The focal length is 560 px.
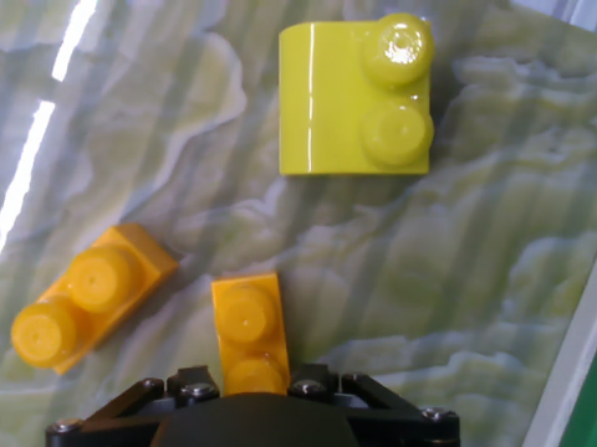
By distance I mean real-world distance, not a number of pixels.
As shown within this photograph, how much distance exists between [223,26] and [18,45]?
101mm

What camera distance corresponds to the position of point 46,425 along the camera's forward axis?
10.94 inches

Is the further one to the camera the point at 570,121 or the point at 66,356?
the point at 570,121

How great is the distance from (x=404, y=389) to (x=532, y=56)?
17.0cm

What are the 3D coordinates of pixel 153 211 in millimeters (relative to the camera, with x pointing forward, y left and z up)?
(274, 72, 6)

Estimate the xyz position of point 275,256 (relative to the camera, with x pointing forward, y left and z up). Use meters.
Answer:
(0.275, 0.011, -0.016)

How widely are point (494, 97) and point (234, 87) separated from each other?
124 mm

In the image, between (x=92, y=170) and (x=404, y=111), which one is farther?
(x=92, y=170)

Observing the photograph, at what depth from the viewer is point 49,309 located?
0.219 metres

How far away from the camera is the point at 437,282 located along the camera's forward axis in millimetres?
277

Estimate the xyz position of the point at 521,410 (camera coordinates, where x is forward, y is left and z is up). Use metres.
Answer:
(0.280, -0.107, -0.090)

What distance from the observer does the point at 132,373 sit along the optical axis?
0.277 metres

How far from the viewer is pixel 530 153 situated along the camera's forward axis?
27.4 cm

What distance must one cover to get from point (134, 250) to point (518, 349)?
7.34 inches

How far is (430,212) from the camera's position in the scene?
0.275m

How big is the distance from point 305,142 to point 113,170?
10.0cm

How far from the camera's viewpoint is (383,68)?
0.217m

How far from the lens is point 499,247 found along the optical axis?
27.6 cm

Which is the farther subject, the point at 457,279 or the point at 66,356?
the point at 457,279

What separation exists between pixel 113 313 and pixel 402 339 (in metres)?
0.137

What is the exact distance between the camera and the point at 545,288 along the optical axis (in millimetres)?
277
